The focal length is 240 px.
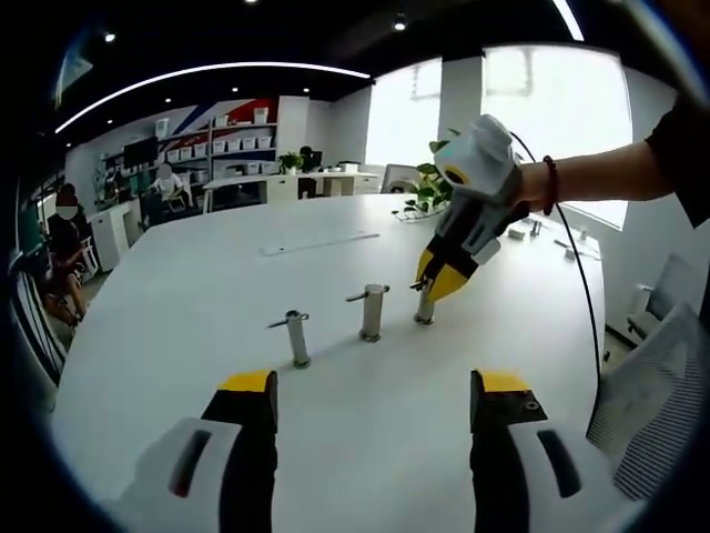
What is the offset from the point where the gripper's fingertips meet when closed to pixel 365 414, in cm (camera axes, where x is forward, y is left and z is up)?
(5.8, 0.6, -6.5)

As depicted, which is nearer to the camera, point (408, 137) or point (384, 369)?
point (384, 369)

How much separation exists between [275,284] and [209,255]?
0.747ft

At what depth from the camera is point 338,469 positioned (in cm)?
12.5

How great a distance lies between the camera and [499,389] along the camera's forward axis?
0.262ft

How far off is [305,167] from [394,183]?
2003 millimetres

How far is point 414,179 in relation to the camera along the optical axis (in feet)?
7.125

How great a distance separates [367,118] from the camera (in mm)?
3957

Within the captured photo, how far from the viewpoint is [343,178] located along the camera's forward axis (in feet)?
11.490

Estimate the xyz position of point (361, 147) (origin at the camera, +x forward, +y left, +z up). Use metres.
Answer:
(4.322, 0.150, 2.496)

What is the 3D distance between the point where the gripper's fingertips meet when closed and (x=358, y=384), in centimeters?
10.2

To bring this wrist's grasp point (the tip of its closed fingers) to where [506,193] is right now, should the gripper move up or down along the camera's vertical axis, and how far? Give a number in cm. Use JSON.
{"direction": "up", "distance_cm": 13.1}

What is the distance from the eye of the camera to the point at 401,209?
961 millimetres

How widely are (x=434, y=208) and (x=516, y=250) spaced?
347mm

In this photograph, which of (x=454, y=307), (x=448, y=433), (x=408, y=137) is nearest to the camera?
(x=448, y=433)

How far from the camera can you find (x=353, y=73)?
3.261 m

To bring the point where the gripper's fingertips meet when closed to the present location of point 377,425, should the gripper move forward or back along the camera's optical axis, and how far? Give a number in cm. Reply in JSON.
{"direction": "forward", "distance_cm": 4.8}

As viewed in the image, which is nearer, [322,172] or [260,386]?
[260,386]

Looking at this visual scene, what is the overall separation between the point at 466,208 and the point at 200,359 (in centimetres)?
34.1

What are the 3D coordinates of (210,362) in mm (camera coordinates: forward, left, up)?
(197, 171, -100)

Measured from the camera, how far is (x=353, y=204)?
38.36 inches

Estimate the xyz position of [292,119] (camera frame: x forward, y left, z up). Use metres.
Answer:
(4.464, 1.778, 3.513)

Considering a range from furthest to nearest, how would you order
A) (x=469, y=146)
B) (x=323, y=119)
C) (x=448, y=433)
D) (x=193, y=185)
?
(x=323, y=119) > (x=193, y=185) > (x=469, y=146) > (x=448, y=433)

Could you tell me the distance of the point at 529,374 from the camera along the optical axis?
0.205 meters

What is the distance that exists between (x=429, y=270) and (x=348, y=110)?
5.529m

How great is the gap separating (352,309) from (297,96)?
6.039 meters

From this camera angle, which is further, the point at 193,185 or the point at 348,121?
the point at 348,121
